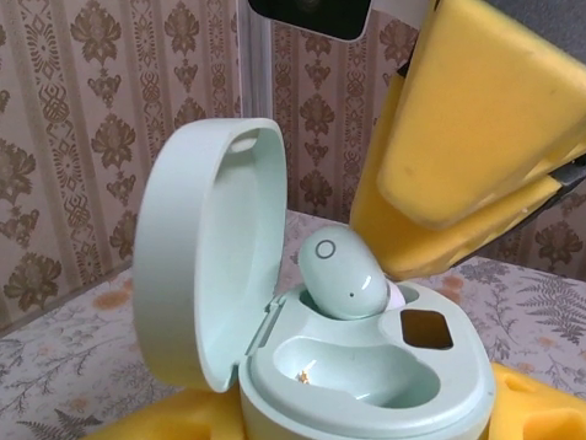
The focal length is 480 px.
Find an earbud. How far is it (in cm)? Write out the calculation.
Location: (342, 273)
Edges: (311, 294), (372, 256)
Size in the image = sqrt((372 - 311)**2 + (294 - 256)**2) = 72 px
Physical size ~ 1.4 cm
Distance from the camera = focal length * physical size / size in the image = 480 * 1.4 / 72 = 9.3 cm
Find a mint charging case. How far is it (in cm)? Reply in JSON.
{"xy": [364, 414], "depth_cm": 5.9}
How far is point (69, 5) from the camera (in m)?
0.535
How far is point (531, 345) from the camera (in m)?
0.533
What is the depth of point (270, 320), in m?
0.085
